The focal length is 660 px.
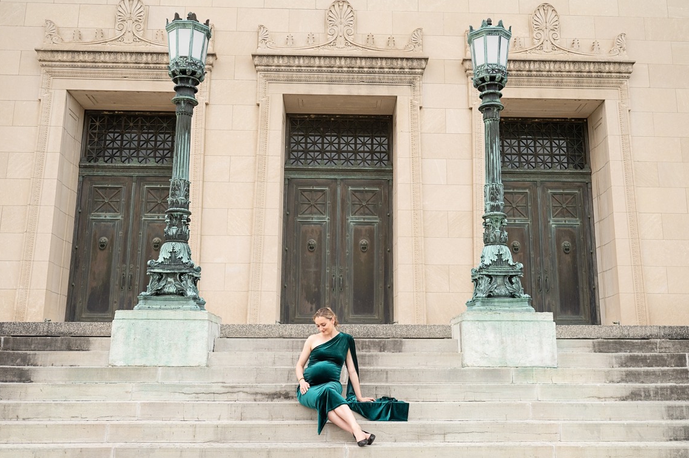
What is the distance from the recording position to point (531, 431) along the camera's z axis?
7158mm

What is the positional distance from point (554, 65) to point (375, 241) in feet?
17.6

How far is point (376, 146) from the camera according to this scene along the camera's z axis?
14936 mm

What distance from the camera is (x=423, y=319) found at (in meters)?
12.9

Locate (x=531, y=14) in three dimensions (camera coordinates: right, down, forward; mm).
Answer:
(4089, -4693, 14304)

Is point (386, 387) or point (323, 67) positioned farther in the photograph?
point (323, 67)

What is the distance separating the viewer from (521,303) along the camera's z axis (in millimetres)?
8673

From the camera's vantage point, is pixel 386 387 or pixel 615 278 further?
pixel 615 278

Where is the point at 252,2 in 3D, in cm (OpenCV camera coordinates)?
(-201, -492, 1424)

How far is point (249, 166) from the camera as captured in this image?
13591 mm

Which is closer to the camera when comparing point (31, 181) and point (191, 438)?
point (191, 438)

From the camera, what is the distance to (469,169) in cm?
1369

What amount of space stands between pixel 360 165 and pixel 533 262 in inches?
172

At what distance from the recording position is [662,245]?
1347cm

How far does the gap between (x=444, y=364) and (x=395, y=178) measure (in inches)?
235

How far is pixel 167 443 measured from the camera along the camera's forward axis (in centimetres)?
693

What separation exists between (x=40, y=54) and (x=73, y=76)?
807mm

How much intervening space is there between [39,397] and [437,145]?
904 cm

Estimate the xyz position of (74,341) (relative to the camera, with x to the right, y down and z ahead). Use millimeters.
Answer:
(-3648, 1518, 8885)

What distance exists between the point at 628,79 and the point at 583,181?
2.36m

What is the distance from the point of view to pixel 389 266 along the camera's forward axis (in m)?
14.1
